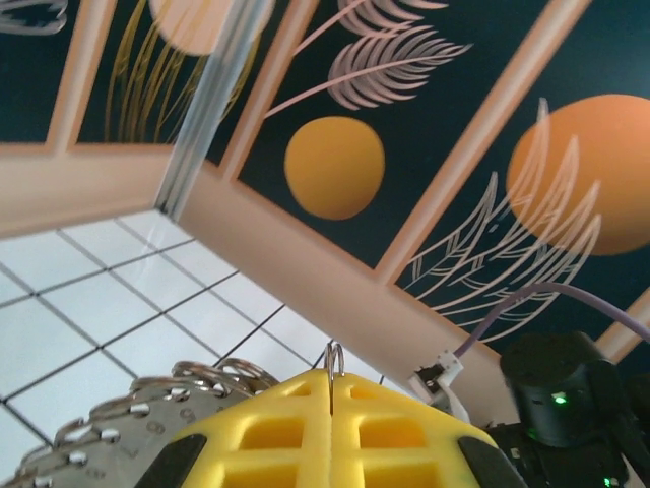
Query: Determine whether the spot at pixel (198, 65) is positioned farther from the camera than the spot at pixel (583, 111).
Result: yes
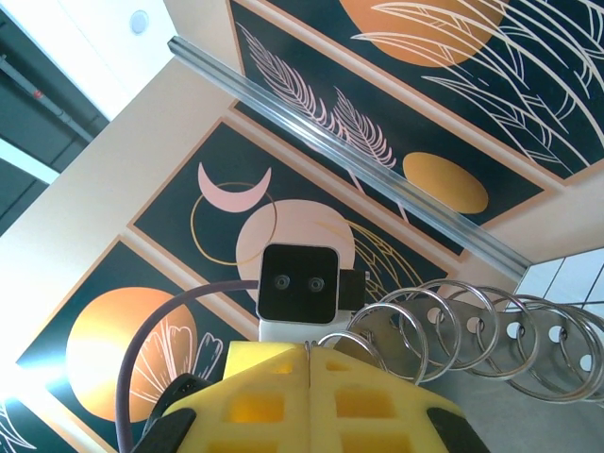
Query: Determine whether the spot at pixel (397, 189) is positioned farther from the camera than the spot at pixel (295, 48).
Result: yes
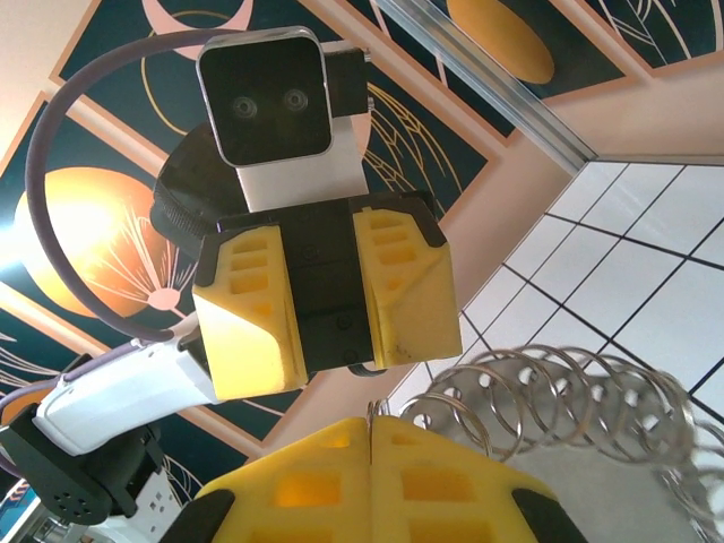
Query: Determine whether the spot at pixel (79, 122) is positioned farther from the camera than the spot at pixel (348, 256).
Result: yes
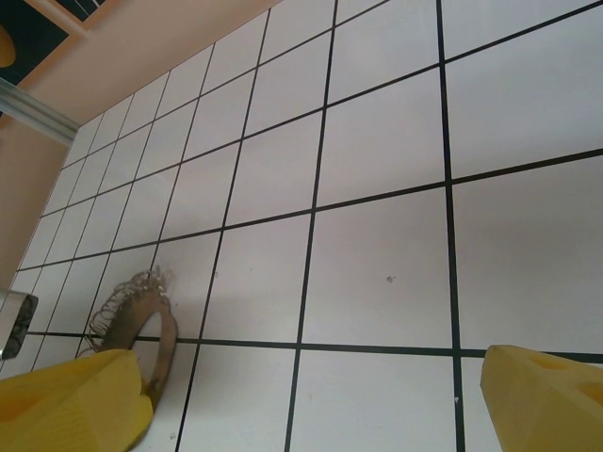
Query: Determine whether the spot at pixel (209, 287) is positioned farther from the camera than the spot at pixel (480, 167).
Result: yes
